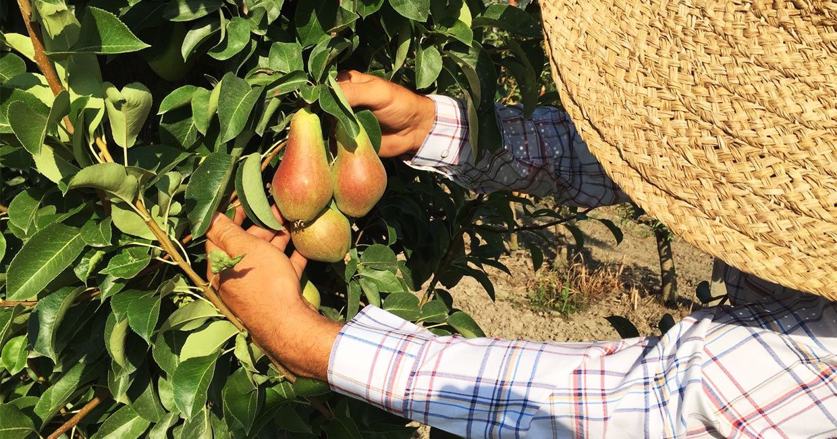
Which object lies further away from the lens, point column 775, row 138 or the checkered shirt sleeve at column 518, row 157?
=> the checkered shirt sleeve at column 518, row 157
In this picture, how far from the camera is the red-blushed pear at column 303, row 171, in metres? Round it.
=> 0.82 metres
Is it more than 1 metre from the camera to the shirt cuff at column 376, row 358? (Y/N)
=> N
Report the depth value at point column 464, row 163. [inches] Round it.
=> 42 inches
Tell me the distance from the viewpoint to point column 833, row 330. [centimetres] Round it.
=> 80 centimetres
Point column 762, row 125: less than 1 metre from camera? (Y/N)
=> Y
